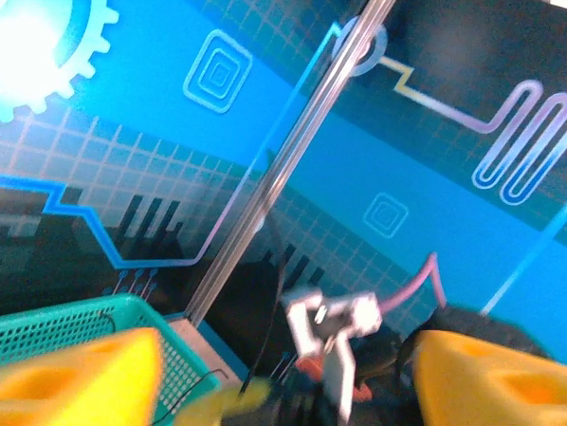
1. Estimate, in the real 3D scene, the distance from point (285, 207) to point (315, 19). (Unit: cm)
Estimated: 39.2 cm.
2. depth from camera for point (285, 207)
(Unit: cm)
Around 85.9 cm.
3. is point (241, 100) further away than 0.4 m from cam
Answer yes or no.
Yes
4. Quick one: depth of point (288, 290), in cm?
84.3 cm or so.
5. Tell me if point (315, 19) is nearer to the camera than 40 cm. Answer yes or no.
No
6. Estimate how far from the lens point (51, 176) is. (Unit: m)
0.493 m, roughly.
